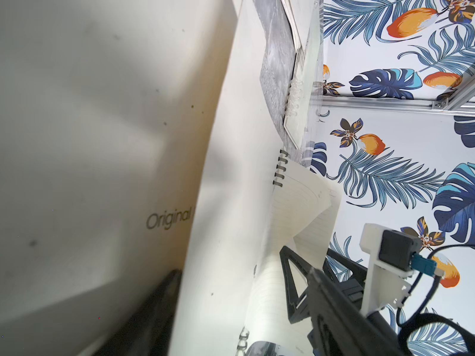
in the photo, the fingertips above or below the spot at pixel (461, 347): Above.
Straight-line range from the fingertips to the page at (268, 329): 21 cm.
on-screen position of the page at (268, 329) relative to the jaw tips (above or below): Below.
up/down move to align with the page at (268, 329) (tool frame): Down: 19 cm.
